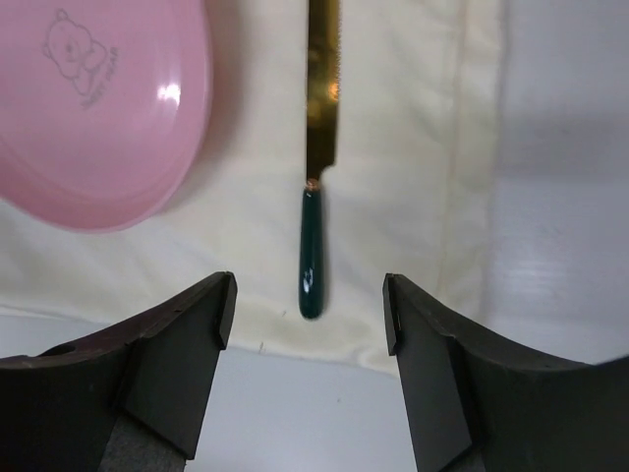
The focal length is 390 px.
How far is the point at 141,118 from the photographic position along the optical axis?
0.709ft

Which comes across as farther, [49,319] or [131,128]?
[49,319]

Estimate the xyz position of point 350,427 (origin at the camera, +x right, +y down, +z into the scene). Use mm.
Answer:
(19, 138, 273)

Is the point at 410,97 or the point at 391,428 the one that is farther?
the point at 391,428

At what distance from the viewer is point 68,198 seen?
0.811 feet

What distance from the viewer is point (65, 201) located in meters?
0.247

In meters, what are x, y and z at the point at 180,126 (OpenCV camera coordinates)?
(-0.079, -0.059, 0.212)

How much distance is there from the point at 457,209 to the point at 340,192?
0.060 metres

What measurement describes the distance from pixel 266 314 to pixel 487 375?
0.639 feet

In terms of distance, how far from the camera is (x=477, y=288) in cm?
20.7

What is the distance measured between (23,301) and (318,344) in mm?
240

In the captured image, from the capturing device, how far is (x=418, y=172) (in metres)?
0.189

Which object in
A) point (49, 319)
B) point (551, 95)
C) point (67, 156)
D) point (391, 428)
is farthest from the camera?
point (49, 319)

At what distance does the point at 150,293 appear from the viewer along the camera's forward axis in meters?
0.259

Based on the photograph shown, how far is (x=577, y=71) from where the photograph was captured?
159 millimetres

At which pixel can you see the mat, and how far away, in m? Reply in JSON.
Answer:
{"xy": [422, 147], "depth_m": 0.185}

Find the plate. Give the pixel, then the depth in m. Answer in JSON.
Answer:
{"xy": [99, 107], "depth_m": 0.220}

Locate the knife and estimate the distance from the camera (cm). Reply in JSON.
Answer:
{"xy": [314, 256], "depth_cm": 21.6}

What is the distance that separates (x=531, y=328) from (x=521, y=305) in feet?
0.052

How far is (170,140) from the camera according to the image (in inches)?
8.51
